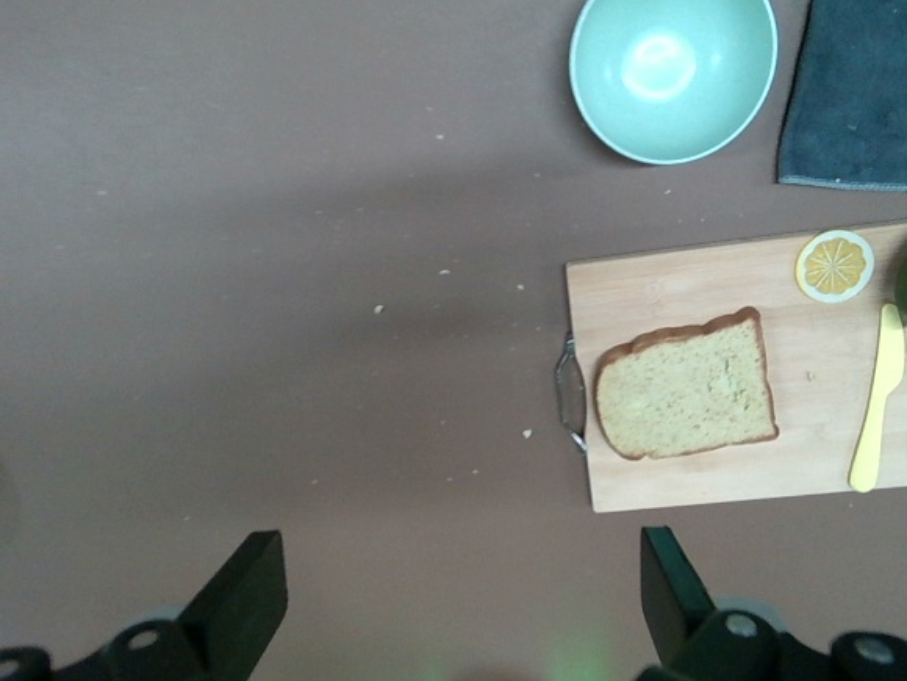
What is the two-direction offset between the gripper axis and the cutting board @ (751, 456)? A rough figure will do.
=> 23 cm right, 10 cm down
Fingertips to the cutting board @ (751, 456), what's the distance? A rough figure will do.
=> 44 cm
